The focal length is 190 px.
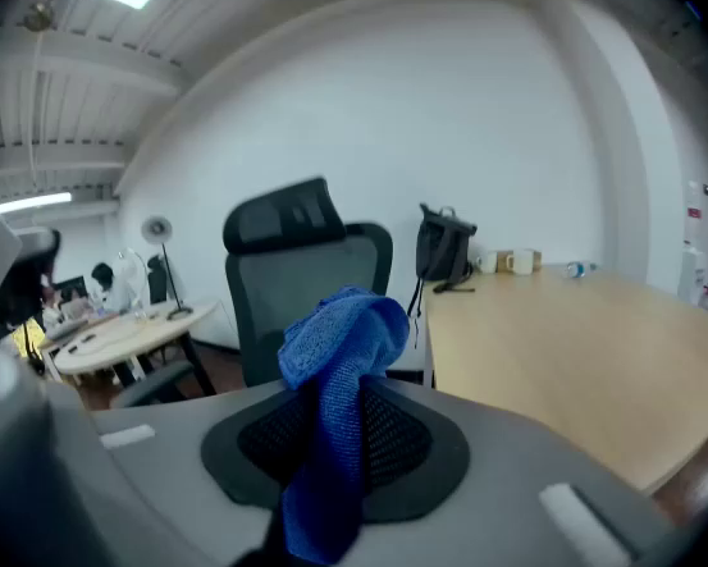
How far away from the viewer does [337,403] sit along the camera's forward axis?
8.9 centimetres

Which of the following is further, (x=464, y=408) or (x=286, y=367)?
(x=286, y=367)

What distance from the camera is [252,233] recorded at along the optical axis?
40.5 cm

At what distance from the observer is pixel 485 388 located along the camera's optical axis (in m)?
0.163

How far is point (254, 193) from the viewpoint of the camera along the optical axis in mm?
1070

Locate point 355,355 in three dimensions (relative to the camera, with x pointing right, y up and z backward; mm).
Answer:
(1, -38, -100)

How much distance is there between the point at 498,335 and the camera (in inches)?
9.46

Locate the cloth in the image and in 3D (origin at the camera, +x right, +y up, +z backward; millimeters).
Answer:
(338, 394), at (-8, -57, -91)

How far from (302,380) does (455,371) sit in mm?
189

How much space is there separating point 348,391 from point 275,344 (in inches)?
15.95

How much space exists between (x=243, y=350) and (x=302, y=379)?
49.2 centimetres

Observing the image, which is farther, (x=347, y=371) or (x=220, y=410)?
(x=347, y=371)

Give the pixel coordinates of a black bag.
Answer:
(448, 248)

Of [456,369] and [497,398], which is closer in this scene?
[497,398]

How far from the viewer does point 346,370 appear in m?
0.095

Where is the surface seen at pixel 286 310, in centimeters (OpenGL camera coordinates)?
(-15.4, -6.1, -42.2)

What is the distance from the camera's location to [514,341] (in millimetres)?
217

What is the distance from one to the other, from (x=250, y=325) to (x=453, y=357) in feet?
1.508

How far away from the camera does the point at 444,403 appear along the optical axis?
6.7 cm
